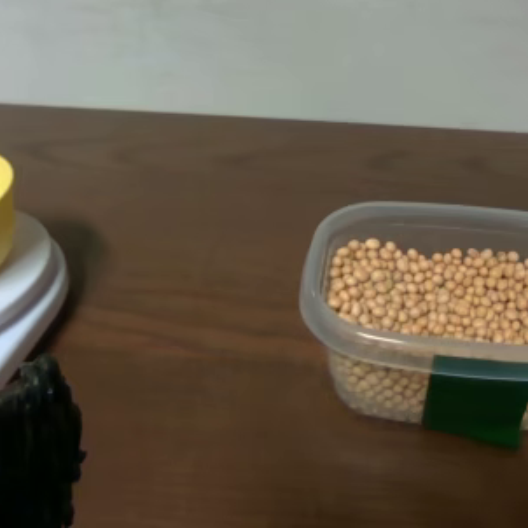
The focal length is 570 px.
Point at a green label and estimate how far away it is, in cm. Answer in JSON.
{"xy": [474, 406], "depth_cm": 26.2}
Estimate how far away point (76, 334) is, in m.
0.336
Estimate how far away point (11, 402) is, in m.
0.081
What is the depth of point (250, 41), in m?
0.580
